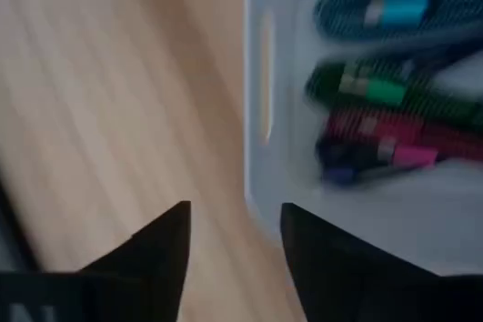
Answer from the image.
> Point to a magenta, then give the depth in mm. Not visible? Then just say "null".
409,149, 150mm
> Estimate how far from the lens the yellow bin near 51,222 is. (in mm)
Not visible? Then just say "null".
null
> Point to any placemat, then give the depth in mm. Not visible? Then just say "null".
null
